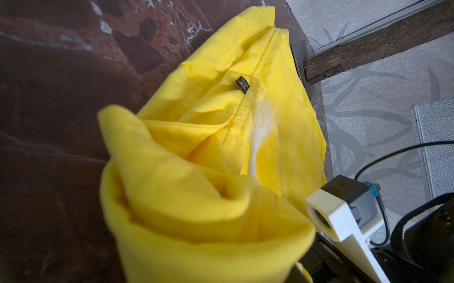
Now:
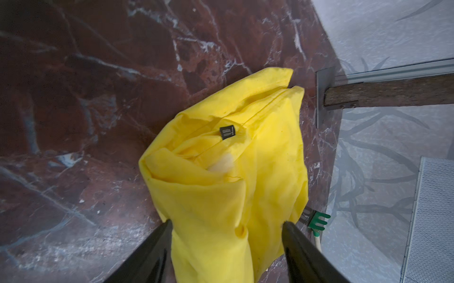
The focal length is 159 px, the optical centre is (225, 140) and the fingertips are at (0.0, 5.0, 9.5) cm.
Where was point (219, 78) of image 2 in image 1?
[183, 48]
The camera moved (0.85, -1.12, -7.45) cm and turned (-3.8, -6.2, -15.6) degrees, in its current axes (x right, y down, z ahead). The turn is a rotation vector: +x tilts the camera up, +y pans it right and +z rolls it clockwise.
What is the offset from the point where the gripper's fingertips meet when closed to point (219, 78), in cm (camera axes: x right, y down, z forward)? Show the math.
Same point in image 1: (183, 48)
Lens distortion: small
Without the rotation = (183, 48) rotated by (3.8, 6.2, 15.6) degrees = (228, 29)
Disparity in y = 29 − 78 = -49 px
Pixels from centre = 29 − 140 = -111 px
Depth = (focal length × move down − pixels from centre × move ahead) / disparity = (159 × (-1.12) − (-111) × (-7.45)) / (-49) = (-178.08 − 826.95) / (-49) = -1005.03 / (-49) = 20.5 cm
Right of the camera ≈ -0.8 cm
Down from the camera ≈ -7.5 cm
From the fingertips = (right, down, depth) − fingertips = (-0.8, -7.5, 20.5) − (0.0, 5.0, 9.5) = (-0.8, -12.5, 11.0) cm
Between the fingers? no
